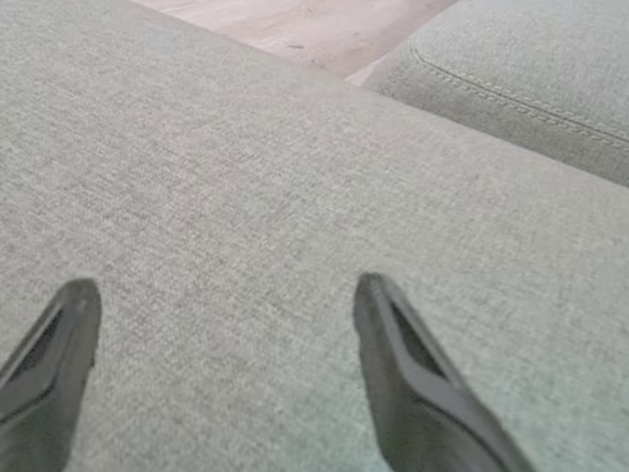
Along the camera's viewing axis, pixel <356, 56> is 139.0 centimetres out.
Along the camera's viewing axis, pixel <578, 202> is 22.6 centimetres out.
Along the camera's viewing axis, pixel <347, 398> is 12.2 centimetres out.
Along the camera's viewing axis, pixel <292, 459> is 10.8 centimetres out.
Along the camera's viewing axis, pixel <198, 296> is 13.5 centimetres out.
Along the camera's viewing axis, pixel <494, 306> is 15.8 centimetres out.
